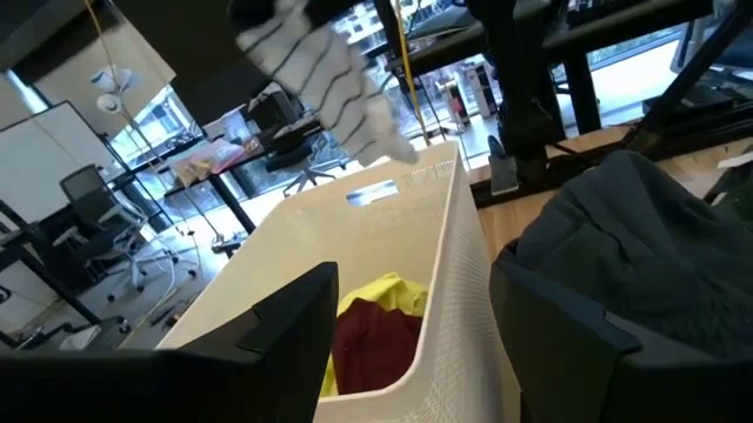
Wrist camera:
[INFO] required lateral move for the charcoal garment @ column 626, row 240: Right.
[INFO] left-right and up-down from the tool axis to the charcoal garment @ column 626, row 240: 15 centimeters right, 4 centimeters down.
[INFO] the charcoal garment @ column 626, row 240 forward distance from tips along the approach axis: 13 centimeters.
